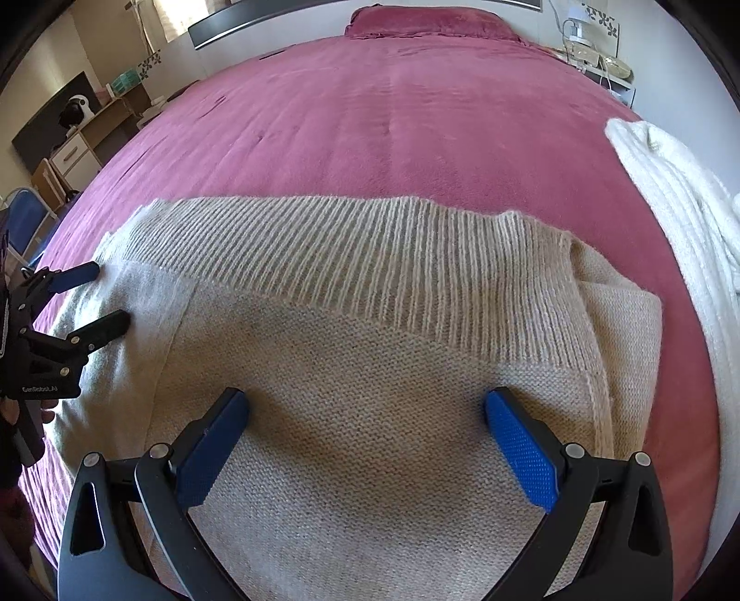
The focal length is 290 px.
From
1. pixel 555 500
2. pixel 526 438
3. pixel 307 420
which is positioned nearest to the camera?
pixel 555 500

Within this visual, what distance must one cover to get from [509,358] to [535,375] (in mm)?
14

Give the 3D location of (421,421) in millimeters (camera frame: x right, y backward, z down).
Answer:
(19, -99, 39)

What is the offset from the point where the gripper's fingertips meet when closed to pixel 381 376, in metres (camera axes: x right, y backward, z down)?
(0.004, 0.022, -0.014)

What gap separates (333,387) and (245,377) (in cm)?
3.9

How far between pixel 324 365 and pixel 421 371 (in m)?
0.04

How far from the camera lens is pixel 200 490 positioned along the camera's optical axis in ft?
0.20

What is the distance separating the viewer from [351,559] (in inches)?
2.98

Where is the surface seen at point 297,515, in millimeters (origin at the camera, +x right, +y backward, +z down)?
(-26, -84, 73)

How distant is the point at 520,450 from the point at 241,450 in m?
0.10

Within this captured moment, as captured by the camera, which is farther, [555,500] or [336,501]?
[336,501]

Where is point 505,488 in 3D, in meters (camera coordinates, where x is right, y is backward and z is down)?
(0.050, -0.083, 0.063)

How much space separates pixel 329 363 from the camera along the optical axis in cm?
11.2

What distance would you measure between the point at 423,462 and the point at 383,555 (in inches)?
1.54

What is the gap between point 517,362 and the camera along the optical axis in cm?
10.6

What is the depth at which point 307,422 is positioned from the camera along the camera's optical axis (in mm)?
101

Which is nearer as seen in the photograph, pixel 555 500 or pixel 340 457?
pixel 555 500

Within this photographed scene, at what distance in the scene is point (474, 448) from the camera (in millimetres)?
93

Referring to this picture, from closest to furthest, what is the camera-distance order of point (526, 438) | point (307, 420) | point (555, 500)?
1. point (555, 500)
2. point (526, 438)
3. point (307, 420)

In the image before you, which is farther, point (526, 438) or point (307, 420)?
point (307, 420)

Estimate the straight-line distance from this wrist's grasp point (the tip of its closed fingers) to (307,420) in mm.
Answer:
37

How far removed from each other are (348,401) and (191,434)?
0.188 ft

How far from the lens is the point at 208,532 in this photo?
80 mm

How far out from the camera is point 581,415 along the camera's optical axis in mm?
89

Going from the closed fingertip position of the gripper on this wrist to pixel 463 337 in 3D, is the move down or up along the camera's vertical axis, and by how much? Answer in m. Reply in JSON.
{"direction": "up", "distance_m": 0.028}

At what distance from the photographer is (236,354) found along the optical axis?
4.58 inches

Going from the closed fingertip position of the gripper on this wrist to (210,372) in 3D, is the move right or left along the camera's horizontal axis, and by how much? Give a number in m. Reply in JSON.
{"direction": "left", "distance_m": 0.071}
